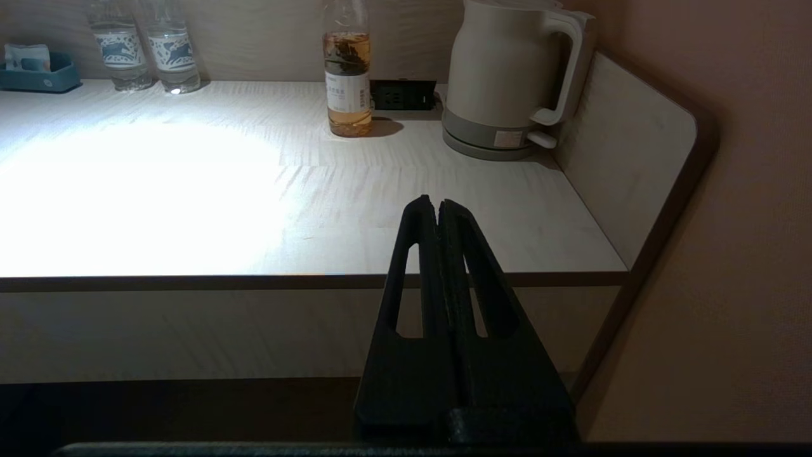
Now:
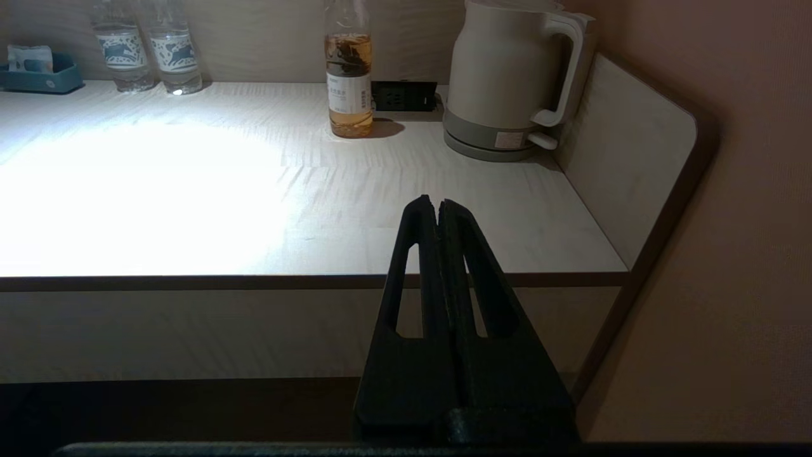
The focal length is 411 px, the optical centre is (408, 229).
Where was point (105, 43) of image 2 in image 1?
[103, 42]
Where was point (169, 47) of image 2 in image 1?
[166, 46]
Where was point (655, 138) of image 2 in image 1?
[655, 137]
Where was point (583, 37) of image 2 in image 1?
[583, 36]
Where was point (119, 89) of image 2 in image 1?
[117, 88]
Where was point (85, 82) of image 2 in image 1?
[82, 81]
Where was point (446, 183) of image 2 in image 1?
[445, 183]
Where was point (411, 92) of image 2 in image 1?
[410, 91]
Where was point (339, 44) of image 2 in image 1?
[337, 43]
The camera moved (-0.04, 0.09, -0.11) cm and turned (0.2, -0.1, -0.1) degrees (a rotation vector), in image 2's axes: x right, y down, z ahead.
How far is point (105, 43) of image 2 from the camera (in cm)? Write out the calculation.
Match in image 1: (103, 42)
Lens distortion: small
With the camera's turn undone = (103, 42) rotated by (-0.2, 0.1, 0.1) degrees = (105, 43)
Shift in x = 105 − 105 = 0 px, too small to triangulate
Depth ≈ 66.5 cm
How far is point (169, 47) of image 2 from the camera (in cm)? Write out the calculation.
Match in image 1: (166, 46)
Lens distortion: small
With the camera's turn undone = (166, 46) rotated by (-0.2, 0.1, 0.1) degrees = (168, 47)
Shift in x = 168 − 169 = -1 px, too small to triangulate
Depth ≈ 66.8 cm
